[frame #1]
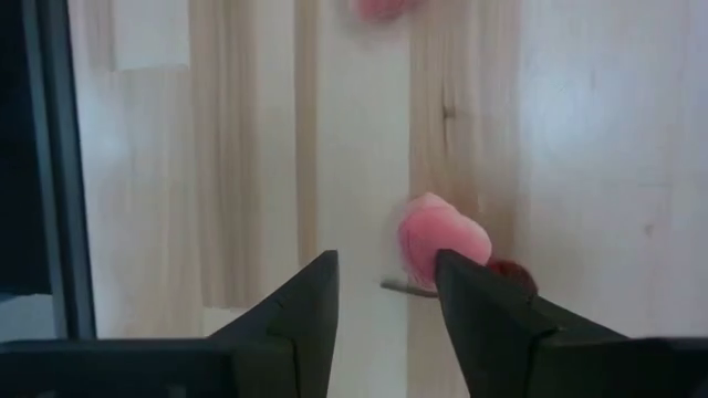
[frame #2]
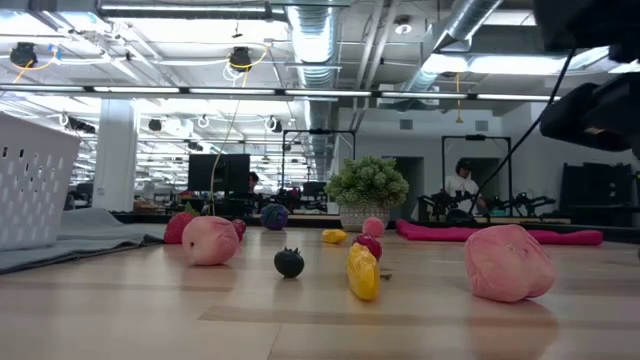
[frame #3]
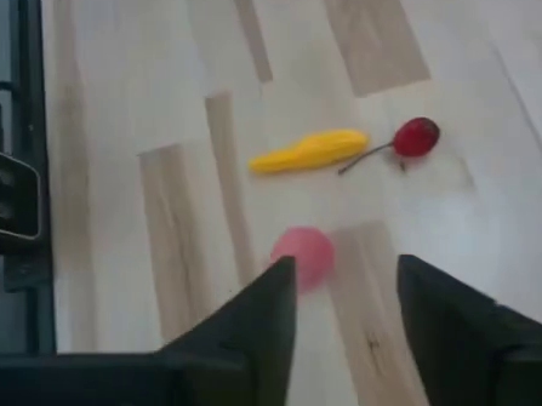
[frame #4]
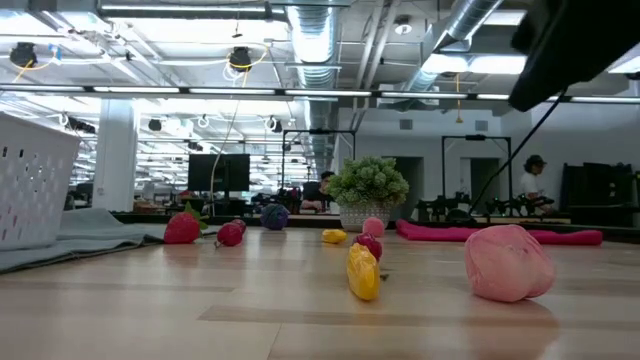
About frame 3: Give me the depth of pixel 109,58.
260 millimetres
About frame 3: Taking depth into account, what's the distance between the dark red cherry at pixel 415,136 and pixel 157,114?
150 millimetres
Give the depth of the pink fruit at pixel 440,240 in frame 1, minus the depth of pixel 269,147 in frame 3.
-107 millimetres
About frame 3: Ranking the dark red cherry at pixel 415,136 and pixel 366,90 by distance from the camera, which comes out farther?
pixel 366,90
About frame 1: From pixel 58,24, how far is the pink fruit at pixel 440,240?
174 millimetres
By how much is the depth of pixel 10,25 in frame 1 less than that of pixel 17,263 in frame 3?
77 millimetres
